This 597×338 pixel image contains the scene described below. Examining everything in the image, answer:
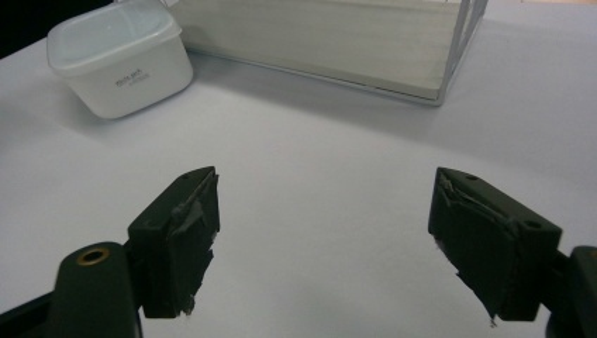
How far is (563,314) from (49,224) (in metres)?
0.289

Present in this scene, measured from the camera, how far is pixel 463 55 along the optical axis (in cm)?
27.5

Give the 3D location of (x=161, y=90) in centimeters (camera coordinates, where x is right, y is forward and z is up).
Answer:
(-13.2, 29.4, 7.5)

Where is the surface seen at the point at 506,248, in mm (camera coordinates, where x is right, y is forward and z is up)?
(46, 67, -18)

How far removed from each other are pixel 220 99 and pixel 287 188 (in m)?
0.132

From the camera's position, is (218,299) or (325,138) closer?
(218,299)

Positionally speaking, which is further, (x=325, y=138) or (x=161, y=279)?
(x=325, y=138)

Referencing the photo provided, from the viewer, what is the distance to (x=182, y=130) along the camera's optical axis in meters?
0.273

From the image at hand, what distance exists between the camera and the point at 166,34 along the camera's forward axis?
0.266 metres

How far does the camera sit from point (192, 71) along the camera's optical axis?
315mm

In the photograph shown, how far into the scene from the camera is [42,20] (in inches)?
20.31

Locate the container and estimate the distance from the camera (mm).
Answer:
(118, 57), 255 mm

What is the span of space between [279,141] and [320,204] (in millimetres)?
70

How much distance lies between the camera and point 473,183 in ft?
0.273

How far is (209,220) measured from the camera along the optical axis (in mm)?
88

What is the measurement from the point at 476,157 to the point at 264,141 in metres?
0.156

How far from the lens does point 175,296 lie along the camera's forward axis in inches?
2.69

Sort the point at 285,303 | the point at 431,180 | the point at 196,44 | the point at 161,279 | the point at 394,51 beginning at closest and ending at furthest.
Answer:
1. the point at 161,279
2. the point at 285,303
3. the point at 431,180
4. the point at 394,51
5. the point at 196,44
